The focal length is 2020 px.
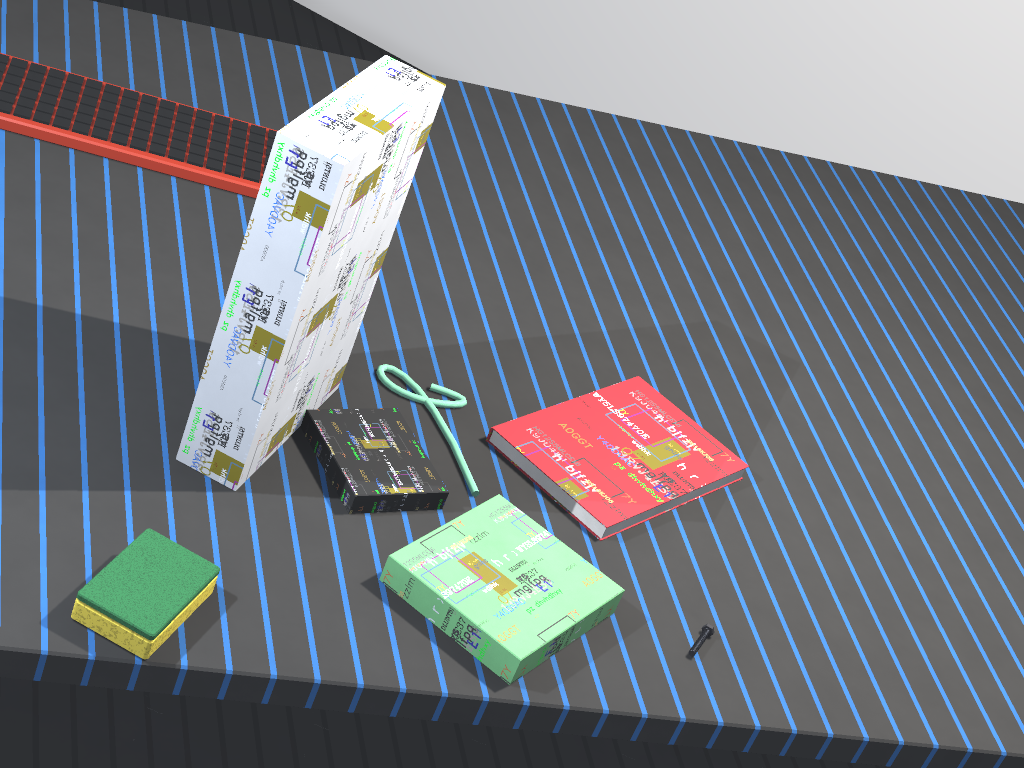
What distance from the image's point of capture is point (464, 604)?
1.557 metres

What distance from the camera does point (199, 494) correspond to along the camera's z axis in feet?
5.256

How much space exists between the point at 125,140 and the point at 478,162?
42.3 cm

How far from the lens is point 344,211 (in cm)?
151.7

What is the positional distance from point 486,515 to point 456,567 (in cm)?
8.1

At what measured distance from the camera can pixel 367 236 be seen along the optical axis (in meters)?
1.619

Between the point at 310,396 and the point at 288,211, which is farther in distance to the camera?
the point at 310,396

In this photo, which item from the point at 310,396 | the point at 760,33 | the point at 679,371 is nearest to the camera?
the point at 310,396

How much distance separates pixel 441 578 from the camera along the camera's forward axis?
1.574 metres

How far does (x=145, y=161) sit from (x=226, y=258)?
15.4 centimetres

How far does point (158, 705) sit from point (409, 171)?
1.027 meters

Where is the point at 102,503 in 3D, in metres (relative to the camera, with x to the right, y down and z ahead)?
(-0.315, 0.092, 1.554)

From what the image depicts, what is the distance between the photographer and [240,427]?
5.216 feet

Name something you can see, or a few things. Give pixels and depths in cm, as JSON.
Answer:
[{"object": "box", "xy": [502, 587], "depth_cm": 159.0}]

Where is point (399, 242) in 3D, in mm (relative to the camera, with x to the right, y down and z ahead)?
(-113, -142, 2026)

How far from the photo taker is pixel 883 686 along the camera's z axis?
1699 mm

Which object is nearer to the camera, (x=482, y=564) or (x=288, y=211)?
(x=288, y=211)

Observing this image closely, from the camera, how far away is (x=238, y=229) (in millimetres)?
1944
